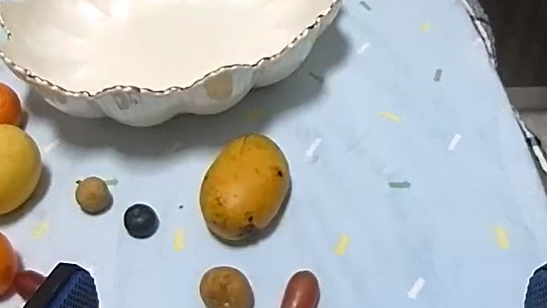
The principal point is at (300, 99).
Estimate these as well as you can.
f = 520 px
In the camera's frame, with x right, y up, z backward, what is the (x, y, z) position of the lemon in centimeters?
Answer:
(-19.3, -3.3, -28.7)
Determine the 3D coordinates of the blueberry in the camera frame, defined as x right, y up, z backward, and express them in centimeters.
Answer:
(-10.3, -6.3, -29.9)
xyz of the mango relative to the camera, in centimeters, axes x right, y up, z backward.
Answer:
(-3.8, -4.0, -29.1)
